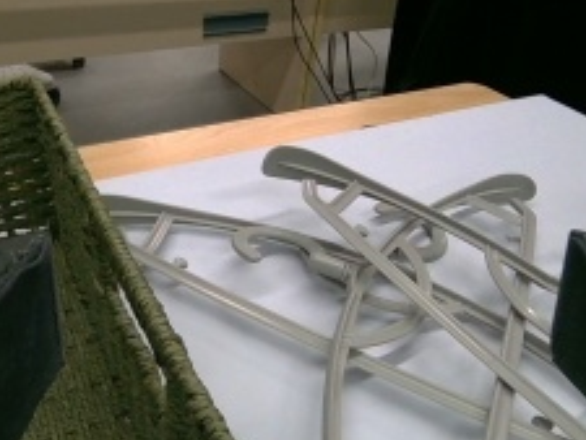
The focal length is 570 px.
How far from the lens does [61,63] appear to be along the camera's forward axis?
6.862 feet

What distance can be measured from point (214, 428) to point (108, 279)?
0.119m

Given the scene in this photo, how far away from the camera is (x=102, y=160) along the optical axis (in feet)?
1.656

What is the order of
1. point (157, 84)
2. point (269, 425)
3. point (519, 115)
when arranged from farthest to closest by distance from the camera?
1. point (157, 84)
2. point (519, 115)
3. point (269, 425)

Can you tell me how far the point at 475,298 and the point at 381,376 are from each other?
117 mm

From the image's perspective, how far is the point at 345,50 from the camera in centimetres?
200.7

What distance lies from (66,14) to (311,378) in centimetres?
132.0

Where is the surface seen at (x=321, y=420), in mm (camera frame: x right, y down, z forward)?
(15, 105, 297)

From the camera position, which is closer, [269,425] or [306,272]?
[269,425]

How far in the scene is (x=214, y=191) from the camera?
0.464 metres

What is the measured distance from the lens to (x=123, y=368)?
0.844 feet

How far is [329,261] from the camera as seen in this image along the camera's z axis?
0.389m

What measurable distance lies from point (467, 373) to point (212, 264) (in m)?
0.176

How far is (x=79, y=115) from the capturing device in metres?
1.790

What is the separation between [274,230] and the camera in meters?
0.406

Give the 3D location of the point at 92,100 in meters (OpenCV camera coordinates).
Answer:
(-0.694, -0.415, 1.896)

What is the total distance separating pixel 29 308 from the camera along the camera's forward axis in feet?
0.263

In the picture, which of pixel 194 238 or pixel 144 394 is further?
pixel 194 238

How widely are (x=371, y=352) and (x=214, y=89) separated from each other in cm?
186.9

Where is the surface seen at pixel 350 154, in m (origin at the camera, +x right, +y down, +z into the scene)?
(0.054, -0.062, 0.547)

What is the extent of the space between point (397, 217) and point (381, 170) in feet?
0.250

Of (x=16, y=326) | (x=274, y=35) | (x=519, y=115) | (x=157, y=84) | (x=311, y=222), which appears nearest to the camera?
(x=16, y=326)

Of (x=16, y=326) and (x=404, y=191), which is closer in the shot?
(x=16, y=326)
